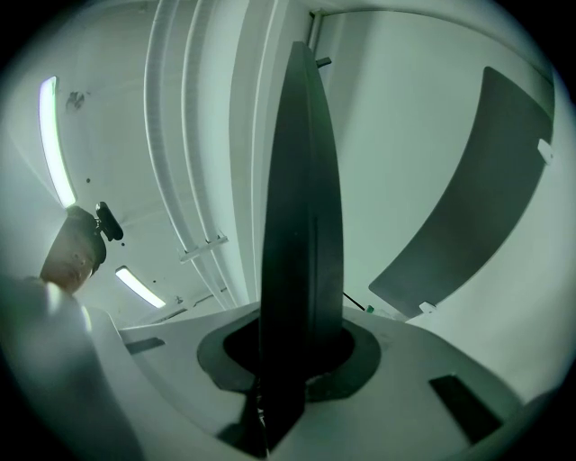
Which is nearer in depth, the spot at pixel (184, 282) or the spot at pixel (354, 138)? spot at pixel (354, 138)
What distance separates the spot at pixel (164, 271) from the spot at pixel (354, 138)? Use cm. Just the number. 315
What is the distance between the spot at pixel (187, 215) and the spot at pixel (176, 258), measured point to point? Use cm. Just the number. 94
